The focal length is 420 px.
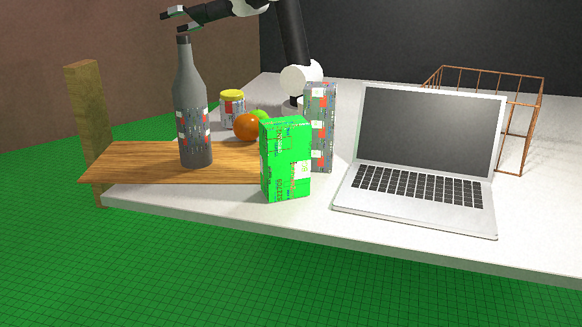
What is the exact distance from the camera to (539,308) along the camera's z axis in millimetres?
1621

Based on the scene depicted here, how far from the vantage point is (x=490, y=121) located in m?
0.92

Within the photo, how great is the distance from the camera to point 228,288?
67.37 inches

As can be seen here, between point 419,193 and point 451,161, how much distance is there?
0.13 m

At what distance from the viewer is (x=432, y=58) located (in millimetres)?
1579

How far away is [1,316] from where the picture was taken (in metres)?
1.58

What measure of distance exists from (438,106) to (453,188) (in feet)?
0.61

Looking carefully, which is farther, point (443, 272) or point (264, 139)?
point (443, 272)

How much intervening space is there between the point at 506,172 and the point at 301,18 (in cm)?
68.0

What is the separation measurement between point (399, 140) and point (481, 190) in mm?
204

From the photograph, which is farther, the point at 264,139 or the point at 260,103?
the point at 260,103

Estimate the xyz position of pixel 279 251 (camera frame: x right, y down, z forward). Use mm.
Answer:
(-51, 398, 1920)

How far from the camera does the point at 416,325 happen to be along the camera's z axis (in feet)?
5.08

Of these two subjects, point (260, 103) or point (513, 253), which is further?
point (260, 103)

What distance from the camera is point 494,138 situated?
0.92m

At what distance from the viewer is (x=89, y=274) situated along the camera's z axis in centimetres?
178.3

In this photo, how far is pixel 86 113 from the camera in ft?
6.52

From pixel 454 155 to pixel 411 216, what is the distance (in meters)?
0.22

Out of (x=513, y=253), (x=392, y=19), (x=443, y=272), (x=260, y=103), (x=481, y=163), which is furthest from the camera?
(x=443, y=272)

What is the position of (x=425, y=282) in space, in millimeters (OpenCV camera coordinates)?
(554, 490, 1745)

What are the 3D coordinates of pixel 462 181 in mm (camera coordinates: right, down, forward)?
(375, 41, 930)

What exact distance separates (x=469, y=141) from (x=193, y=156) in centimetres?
61.9

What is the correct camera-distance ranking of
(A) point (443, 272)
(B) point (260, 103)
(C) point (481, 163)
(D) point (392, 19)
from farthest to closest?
(A) point (443, 272) > (D) point (392, 19) > (B) point (260, 103) > (C) point (481, 163)
